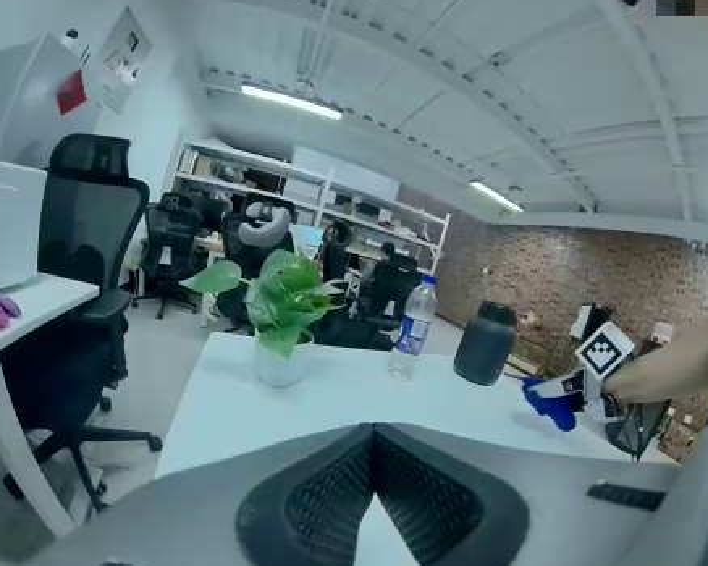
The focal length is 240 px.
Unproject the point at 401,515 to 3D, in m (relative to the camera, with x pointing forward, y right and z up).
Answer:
(0.074, 0.019, -0.095)

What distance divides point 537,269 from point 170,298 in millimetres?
5298

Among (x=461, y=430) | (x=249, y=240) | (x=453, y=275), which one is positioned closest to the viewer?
(x=461, y=430)

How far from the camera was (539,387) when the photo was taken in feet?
1.186

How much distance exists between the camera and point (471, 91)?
6.381 ft

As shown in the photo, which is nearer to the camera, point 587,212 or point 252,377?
point 252,377

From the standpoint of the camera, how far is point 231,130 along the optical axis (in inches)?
143.08

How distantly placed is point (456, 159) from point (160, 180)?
14.041 feet

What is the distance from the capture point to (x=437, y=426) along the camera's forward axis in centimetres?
36.0

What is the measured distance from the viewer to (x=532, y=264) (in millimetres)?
3694

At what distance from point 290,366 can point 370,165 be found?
168.54 inches

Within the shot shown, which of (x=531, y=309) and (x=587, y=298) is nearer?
(x=587, y=298)

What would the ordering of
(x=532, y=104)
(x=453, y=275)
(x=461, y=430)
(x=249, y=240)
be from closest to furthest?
(x=461, y=430) < (x=249, y=240) < (x=532, y=104) < (x=453, y=275)

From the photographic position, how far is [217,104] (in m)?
3.071

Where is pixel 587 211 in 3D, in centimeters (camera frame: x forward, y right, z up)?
(298.9, 382.0, 126.6)

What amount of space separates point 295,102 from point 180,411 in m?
3.198

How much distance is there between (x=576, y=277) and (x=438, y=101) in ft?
10.610

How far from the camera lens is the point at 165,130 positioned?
2.191 meters

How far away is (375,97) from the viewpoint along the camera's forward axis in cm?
270.9

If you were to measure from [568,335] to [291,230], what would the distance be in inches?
158.47

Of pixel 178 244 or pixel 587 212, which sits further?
pixel 587 212

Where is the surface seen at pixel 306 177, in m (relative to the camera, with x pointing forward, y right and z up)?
(3.338, -0.685, 1.517)

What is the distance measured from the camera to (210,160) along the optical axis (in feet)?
9.356
